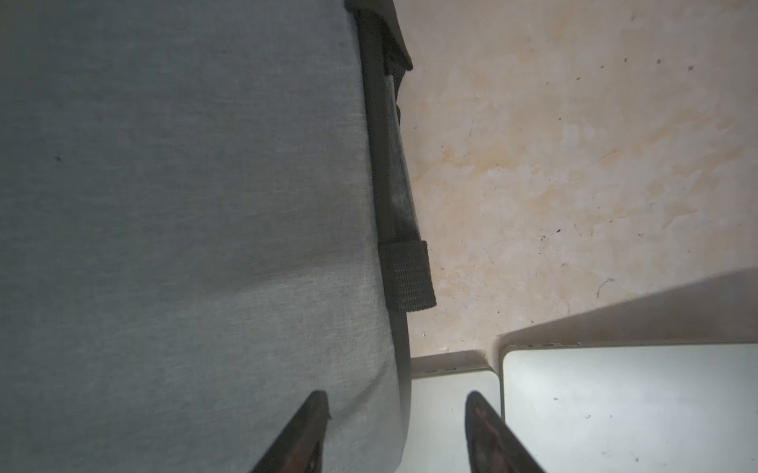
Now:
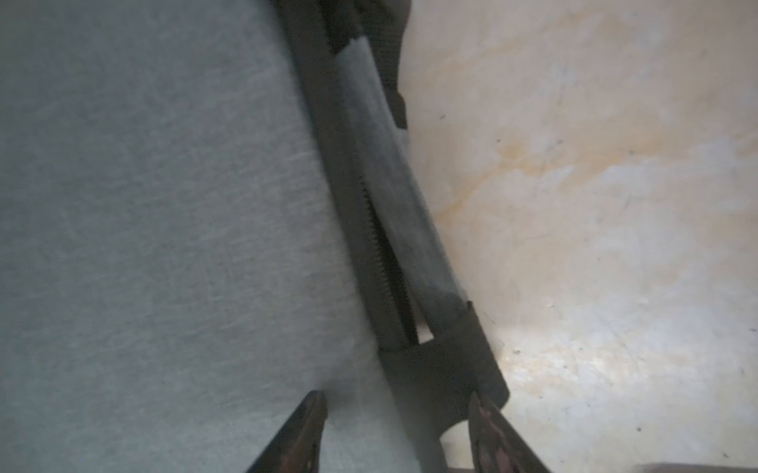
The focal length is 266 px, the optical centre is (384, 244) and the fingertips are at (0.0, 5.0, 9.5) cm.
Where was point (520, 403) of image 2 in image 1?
[442, 303]
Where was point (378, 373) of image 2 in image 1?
[376, 258]
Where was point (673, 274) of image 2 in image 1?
[511, 225]
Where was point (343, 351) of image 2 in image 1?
[359, 239]
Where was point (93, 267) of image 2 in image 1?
[178, 154]
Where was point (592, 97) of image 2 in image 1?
[483, 136]
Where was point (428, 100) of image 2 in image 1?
[409, 117]
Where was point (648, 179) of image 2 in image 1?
[502, 178]
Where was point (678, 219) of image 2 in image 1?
[513, 198]
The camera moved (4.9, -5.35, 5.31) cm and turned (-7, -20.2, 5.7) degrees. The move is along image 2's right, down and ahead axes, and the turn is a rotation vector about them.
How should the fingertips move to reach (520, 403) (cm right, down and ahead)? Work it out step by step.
Match in image 1: (442, 303)
Lens distortion: small
Without the rotation = (442, 303) rotated by (7, 20.2, -5.7) degrees = (556, 264)
Parallax in y = 264 - 403 = -139 px
Pixels from centre = 264 - 244 = 20 px
Depth = (focal length * move down - pixels from centre * move ahead) / parallax = (266 * (-5.35) - 20 * 5.31) / (-139) = (-1423.1 - 106.2) / (-139) = -1529.3 / (-139) = 11.0 cm
Right of the camera ~ 5.7 cm
Down from the camera ~ 6.2 cm
Offset = (right, down, depth) - fingertips = (5.7, 6.2, 11.0) - (0.0, 5.0, 9.5) = (5.7, 1.2, 1.5) cm
Between the fingers? no
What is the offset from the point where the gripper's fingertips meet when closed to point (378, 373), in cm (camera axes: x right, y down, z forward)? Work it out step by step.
Match in image 1: (376, 258)
Lens distortion: small
Without the rotation = (376, 258) rotated by (7, 20.2, -5.7) degrees = (473, 221)
Parallax in y = 221 - 373 = -152 px
Pixels from centre = 221 - 244 = -23 px
Depth = (focal length * move down - pixels from centre * move ahead) / parallax = (266 * (-5.35) - (-23) * 5.31) / (-152) = (-1423.1 - (-122.13)) / (-152) = -1300.97 / (-152) = 8.6 cm
Right of the camera ~ -0.2 cm
Down from the camera ~ 3.9 cm
Offset = (right, down, depth) - fingertips = (-0.2, 3.9, 8.6) - (0.0, 5.0, 9.5) = (-0.2, -1.1, -0.9) cm
Between the fingers? maybe
